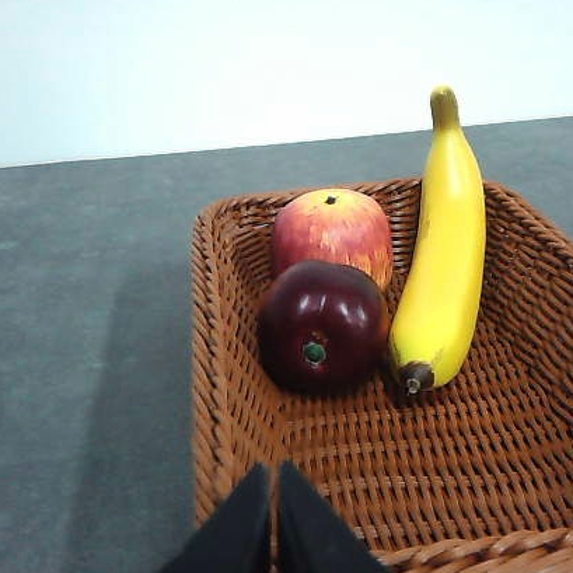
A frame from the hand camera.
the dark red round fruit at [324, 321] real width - 6.1 cm
